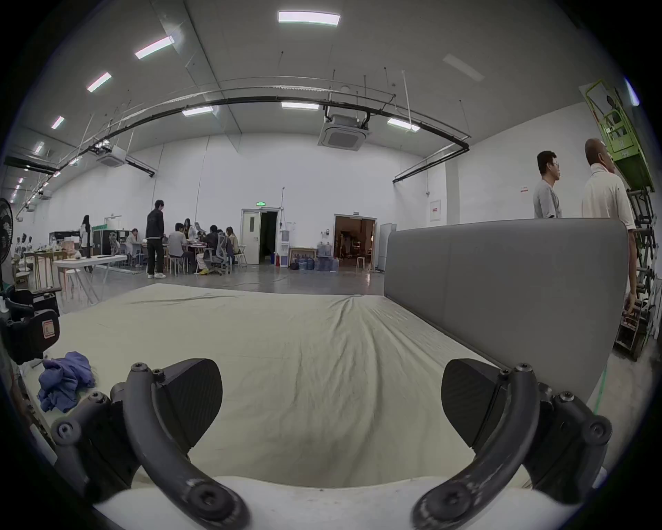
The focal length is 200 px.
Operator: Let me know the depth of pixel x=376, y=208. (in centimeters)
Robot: 662.8 cm
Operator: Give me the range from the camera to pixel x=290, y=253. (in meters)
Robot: 6.391 m
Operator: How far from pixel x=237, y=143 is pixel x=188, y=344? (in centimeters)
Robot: 706.6 cm
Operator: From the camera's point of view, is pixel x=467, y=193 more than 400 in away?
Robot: no
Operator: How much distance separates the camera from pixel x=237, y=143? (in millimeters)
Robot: 5338 mm
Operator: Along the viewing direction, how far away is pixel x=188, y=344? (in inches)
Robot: 21.5 in
